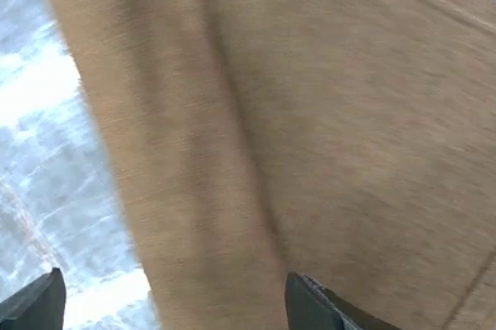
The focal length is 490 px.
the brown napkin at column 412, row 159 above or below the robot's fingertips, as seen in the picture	above
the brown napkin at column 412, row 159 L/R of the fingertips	right
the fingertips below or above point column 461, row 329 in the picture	above
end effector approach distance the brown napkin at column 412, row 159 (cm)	6.0
